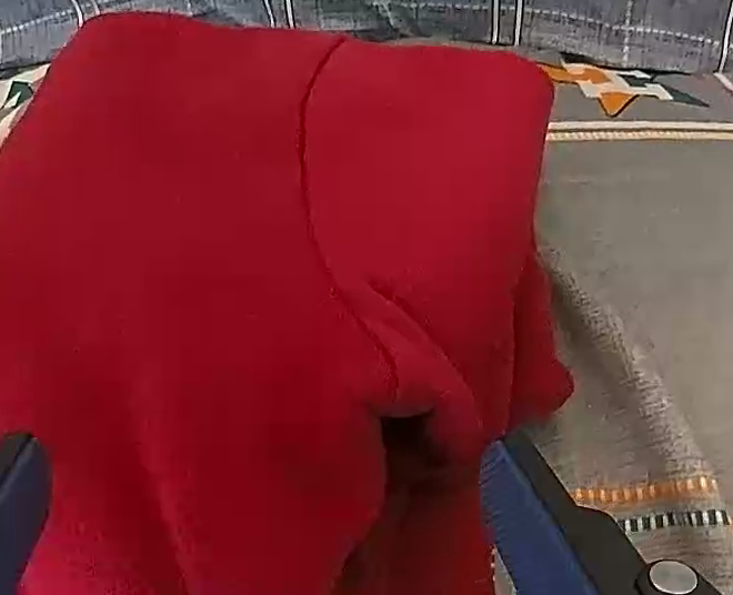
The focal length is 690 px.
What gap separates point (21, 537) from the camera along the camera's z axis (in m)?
0.091

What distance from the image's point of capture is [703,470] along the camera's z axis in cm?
18.1

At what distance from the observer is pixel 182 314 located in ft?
0.533

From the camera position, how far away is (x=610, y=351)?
8.21 inches

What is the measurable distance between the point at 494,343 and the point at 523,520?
0.078m

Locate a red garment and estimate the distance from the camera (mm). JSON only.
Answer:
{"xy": [226, 252], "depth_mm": 179}

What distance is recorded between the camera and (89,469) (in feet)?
0.468

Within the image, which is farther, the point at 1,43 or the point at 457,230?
the point at 1,43

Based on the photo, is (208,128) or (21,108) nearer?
(208,128)

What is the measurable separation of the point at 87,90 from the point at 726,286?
254 millimetres

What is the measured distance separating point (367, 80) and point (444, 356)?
0.115 m

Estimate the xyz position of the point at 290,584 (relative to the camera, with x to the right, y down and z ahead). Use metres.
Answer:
(-0.013, 0.057, 0.126)

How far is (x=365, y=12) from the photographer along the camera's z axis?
0.399 metres

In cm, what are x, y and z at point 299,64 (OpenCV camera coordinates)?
(-2.3, -8.5, 24.0)

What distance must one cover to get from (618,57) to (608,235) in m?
0.184

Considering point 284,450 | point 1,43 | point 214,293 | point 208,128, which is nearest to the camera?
point 284,450

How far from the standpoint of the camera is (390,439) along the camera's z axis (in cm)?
15.3

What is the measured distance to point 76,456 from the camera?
0.144 meters
